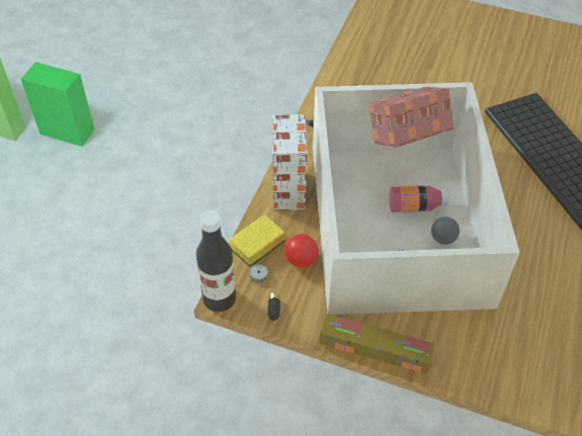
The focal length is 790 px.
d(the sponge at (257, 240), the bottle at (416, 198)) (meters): 0.31
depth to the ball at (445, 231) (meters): 1.45
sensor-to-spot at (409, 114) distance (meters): 1.42
